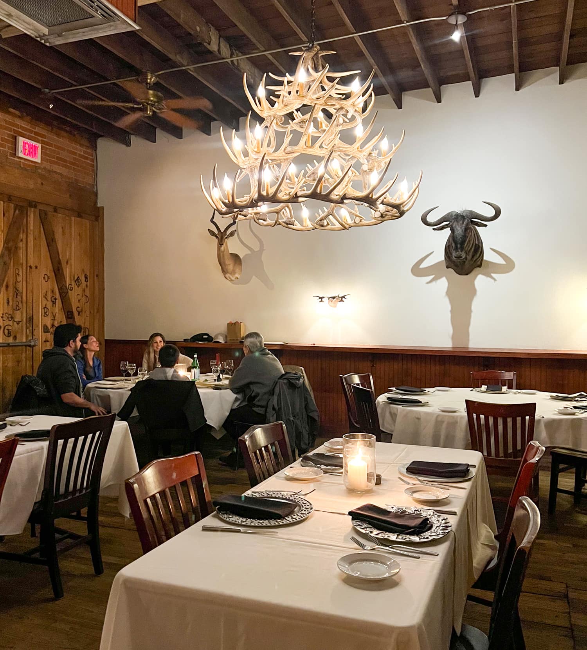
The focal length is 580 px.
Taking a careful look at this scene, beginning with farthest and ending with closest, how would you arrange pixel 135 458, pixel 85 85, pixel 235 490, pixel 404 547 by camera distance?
pixel 85 85 > pixel 235 490 > pixel 135 458 > pixel 404 547

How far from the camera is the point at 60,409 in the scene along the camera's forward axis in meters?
4.84

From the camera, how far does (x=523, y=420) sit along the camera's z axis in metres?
3.73

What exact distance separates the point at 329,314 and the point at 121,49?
12.3 ft

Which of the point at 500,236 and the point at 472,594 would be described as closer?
the point at 472,594

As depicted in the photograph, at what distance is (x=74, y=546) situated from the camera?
320 cm

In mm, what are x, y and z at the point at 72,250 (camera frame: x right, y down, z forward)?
(-3056, -1032, 8047)

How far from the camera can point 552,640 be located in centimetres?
269

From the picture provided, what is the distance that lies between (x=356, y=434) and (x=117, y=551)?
2182 mm

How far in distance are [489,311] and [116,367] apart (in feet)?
17.1

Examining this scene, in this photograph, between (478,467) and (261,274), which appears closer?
(478,467)

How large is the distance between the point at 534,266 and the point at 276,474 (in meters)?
5.02

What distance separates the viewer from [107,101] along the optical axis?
6.53 metres

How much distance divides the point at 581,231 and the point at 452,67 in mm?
2307

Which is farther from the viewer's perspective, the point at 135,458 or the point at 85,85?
the point at 85,85

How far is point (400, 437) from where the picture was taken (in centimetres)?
429

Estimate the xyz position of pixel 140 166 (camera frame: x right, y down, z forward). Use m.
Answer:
(-2.19, -2.27, 8.37)

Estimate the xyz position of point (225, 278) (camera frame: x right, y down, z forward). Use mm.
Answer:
(-922, -629, 7867)

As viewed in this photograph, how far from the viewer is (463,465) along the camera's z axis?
251 centimetres

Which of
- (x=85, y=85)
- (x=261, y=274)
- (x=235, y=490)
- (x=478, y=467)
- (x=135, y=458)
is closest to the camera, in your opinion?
(x=478, y=467)

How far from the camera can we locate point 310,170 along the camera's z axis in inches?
175

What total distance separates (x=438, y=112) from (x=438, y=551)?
6.23 meters

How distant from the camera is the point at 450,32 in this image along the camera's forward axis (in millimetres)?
5789
